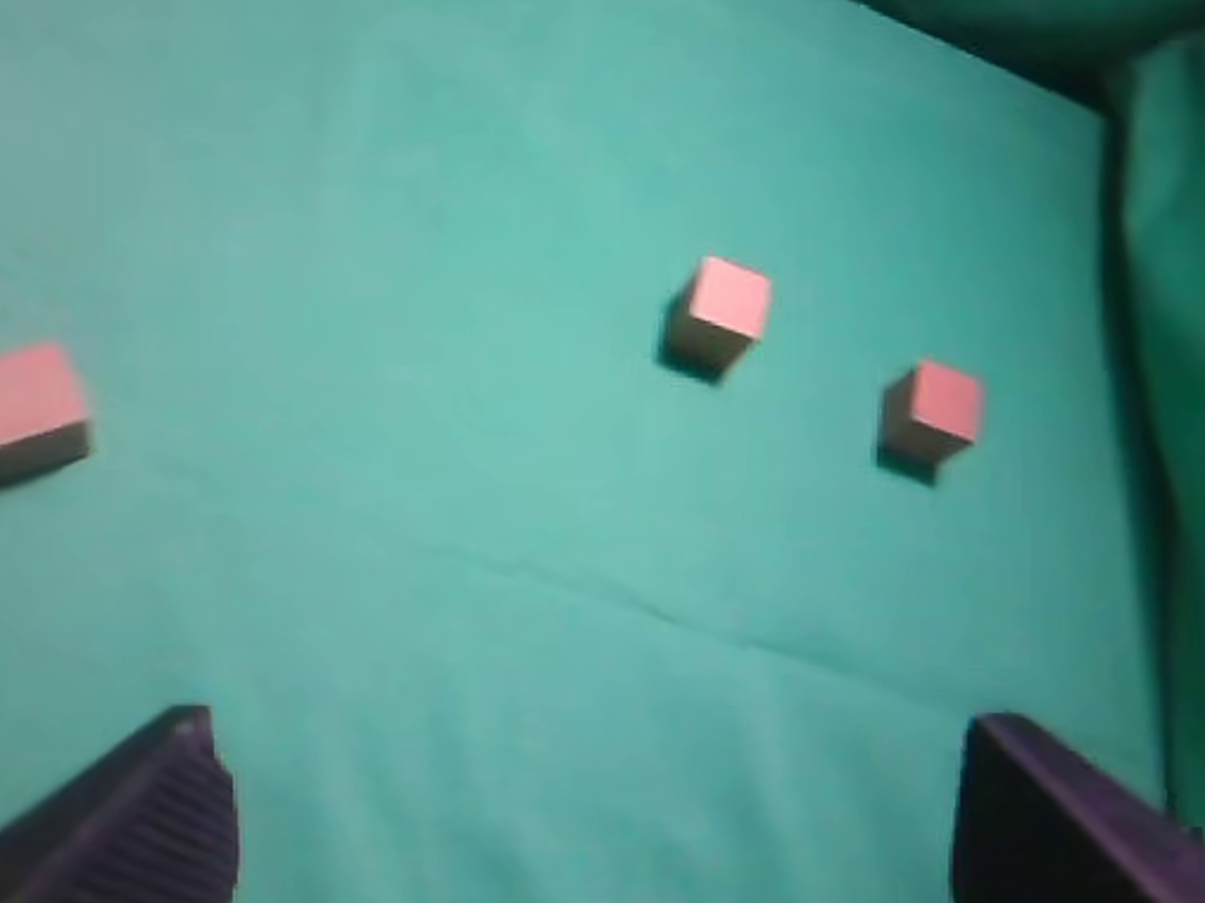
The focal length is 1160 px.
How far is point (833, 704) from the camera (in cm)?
44.8
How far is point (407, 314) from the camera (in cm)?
45.6
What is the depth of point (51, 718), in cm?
36.2
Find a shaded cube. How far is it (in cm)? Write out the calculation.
Position in the image: (935, 407)
Endpoints: (886, 397), (979, 432)
Size in pixels = sqrt((979 - 886)^2 + (432 - 397)^2) = 99 px
Physical size: about 4.1 cm
Depth = focal length * physical size / size in pixels = 1160 * 4.1 / 99 = 48.0 cm
